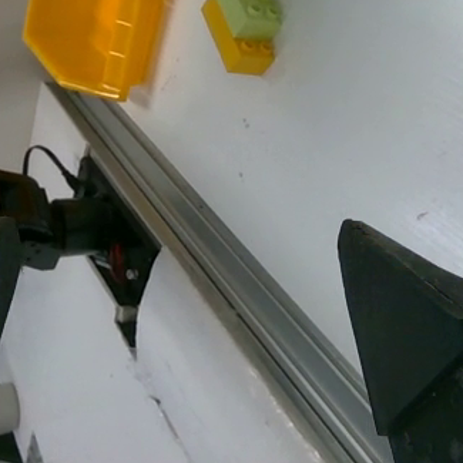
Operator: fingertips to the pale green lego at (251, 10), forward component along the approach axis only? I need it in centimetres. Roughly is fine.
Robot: About 24 cm.
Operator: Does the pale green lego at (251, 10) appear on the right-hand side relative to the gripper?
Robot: Yes.
